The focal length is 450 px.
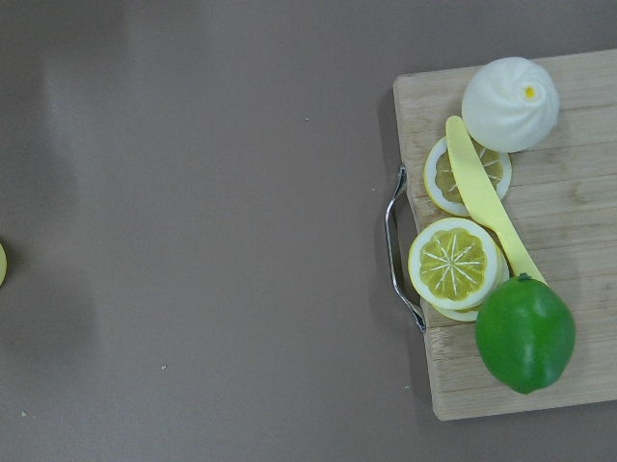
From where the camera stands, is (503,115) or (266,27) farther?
(266,27)

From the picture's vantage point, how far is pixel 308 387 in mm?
316

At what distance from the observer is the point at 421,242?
0.286 metres

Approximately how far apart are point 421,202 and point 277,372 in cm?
15.5

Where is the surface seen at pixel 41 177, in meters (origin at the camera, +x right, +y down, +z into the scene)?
(-0.192, -0.041, 0.323)

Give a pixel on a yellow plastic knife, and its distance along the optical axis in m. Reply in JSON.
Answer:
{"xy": [487, 197], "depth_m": 0.293}

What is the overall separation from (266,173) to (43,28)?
19.5 centimetres

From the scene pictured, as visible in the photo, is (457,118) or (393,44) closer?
(457,118)

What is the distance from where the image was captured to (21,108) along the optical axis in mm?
324

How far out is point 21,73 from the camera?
1.065 ft

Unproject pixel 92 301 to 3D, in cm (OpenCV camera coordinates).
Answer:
(-15.5, 4.9, 32.0)

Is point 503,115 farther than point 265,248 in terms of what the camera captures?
No

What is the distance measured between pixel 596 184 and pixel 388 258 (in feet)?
0.491

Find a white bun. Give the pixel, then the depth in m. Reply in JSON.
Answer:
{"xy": [510, 102], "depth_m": 0.266}

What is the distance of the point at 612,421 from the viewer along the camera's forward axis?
1.020ft

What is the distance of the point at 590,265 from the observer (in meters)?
0.303

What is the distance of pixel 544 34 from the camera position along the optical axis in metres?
0.319

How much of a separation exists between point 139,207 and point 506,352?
25.8cm

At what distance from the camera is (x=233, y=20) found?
32.2cm
